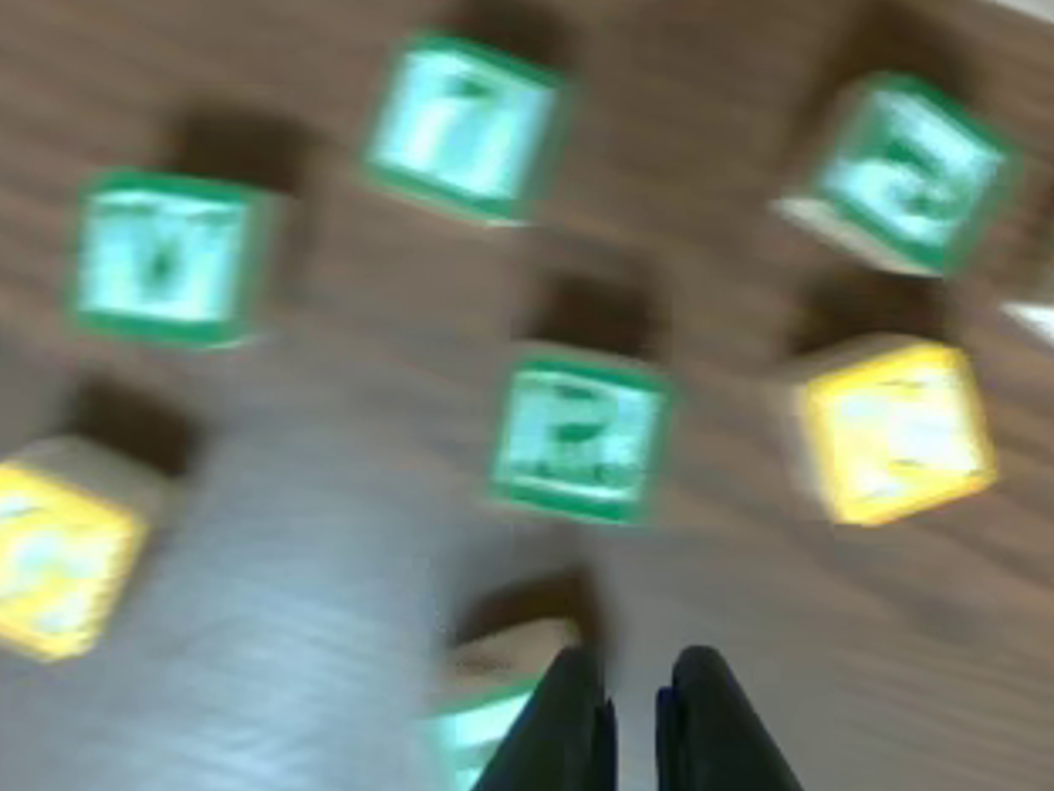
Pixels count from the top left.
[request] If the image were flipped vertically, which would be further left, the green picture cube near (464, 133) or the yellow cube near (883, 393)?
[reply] The green picture cube.
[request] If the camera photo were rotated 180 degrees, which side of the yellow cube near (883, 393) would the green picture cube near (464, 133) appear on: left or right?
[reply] Right.
